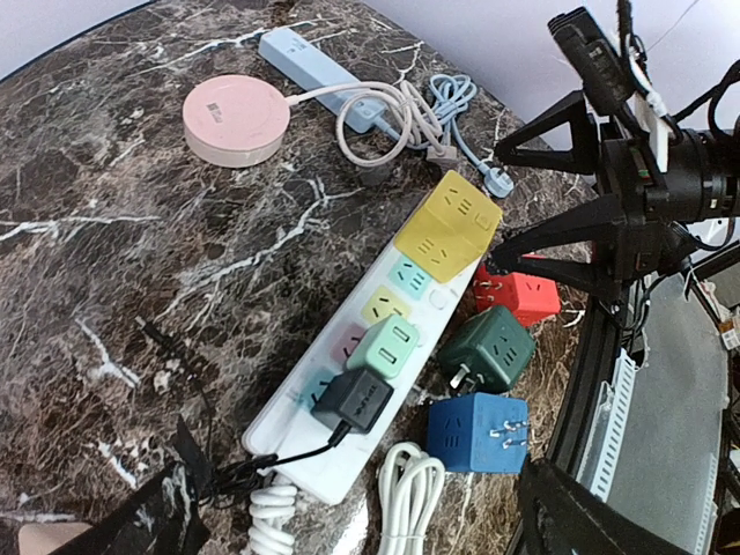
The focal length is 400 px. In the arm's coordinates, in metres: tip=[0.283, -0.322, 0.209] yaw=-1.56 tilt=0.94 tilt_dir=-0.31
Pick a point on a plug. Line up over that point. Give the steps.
Plug: pixel (445, 158)
Going straight down, the gripper lands at: (269, 469)
Gap right in the picture ~ 0.164 m
Gap up in the picture ~ 0.305 m
Picture right, in the arm's axes = (cos(yaw), sin(yaw)) = (cos(-1.56), sin(-1.56)) = (0.011, -1.000)
Picture up, in the arm's axes = (-sin(yaw), cos(yaw)) = (1.000, 0.011)
Move = gap right * picture right + gap up * picture up = 0.164 * (0.011, -1.000) + 0.305 * (1.000, 0.011) = (0.307, -0.161) m
Goal = tip + move = (0.283, -0.322) + (0.307, -0.161) = (0.590, -0.483) m
Length of the move = sqrt(0.307**2 + (-0.161)**2) = 0.347 m
Already lined up (within 0.02 m)? 0.347 >= 0.02, so no
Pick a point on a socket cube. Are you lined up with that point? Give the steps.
Socket cube: pixel (479, 430)
Going straight down, the gripper lands at: (269, 469)
Gap right in the picture ~ 0.143 m
Gap up in the picture ~ 0.024 m
Picture right, in the arm's axes = (cos(yaw), sin(yaw)) = (cos(-1.56), sin(-1.56)) = (0.011, -1.000)
Picture up, in the arm's axes = (-sin(yaw), cos(yaw)) = (1.000, 0.011)
Move = gap right * picture right + gap up * picture up = 0.143 * (0.011, -1.000) + 0.024 * (1.000, 0.011) = (0.026, -0.143) m
Goal = tip + move = (0.283, -0.322) + (0.026, -0.143) = (0.309, -0.465) m
Length of the move = sqrt(0.026**2 + (-0.143)**2) = 0.145 m
Lined up (within 0.02 m)? 0.145 >= 0.02, so no
